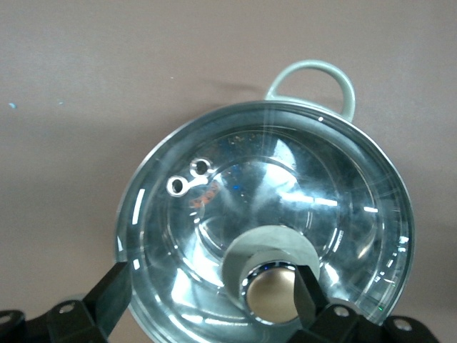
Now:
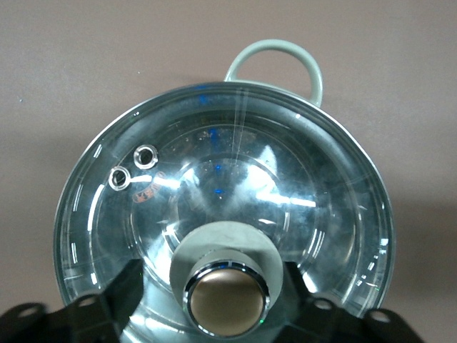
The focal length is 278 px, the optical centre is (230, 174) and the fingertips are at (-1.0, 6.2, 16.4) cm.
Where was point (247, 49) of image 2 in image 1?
[290, 69]
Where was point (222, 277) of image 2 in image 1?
[276, 274]
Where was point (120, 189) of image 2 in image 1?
[179, 195]
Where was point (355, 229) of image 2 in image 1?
[374, 227]
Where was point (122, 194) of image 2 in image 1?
[177, 198]
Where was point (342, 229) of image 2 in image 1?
[362, 226]
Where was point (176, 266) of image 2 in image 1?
[228, 264]
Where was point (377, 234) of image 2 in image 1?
[397, 233]
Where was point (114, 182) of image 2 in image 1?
[174, 190]
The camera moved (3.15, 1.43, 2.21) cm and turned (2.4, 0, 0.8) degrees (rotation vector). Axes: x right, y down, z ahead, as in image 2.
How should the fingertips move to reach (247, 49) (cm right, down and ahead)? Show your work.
Match in image 1: (290, 69)
Lens distortion: small
Without the rotation = (290, 69) rotated by (-2.4, 0, -0.8) degrees = (288, 81)
Parallax in x = 288 - 247 = 41 px
Pixels from centre = 288 - 230 = 58 px
Depth = (focal length * move right - pixels from centre * move ahead) / parallax = (278 * 3.15 - 58 * 2.21) / 41 = (875.7 - 128.18) / 41 = 747.52 / 41 = 18.2 cm
Right of the camera = (x - centre x) * depth / focal length = (247 - 230) * 18.2 / 278 = 1.1 cm
Down from the camera = (y - centre y) * depth / focal length = (49 - 174) * 18.2 / 278 = -8.2 cm
Offset = (right, down, depth) - fingertips = (1.1, -8.2, 18.2) - (-1.0, 6.2, 16.4) = (2.1, -14.4, 1.8) cm
Between the fingers? no
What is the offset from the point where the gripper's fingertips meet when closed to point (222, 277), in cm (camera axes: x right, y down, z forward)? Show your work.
Match in image 1: (276, 274)
Lens distortion: small
Without the rotation = (276, 274) rotated by (-2.4, 0, -0.8) degrees = (278, 287)
Parallax in x = 278 - 222 = 56 px
Pixels from centre = 278 - 230 = 48 px
Depth = (focal length * move right - pixels from centre * move ahead) / parallax = (278 * 3.15 - 48 * 2.21) / 56 = (875.7 - 106.08) / 56 = 769.62 / 56 = 13.7 cm
Right of the camera = (x - centre x) * depth / focal length = (222 - 230) * 13.7 / 278 = -0.4 cm
Down from the camera = (y - centre y) * depth / focal length = (277 - 174) * 13.7 / 278 = 5.1 cm
Offset = (right, down, depth) - fingertips = (-0.4, 5.1, 13.7) - (-1.0, 6.2, 16.4) = (0.6, -1.1, -2.7) cm
Between the fingers? maybe
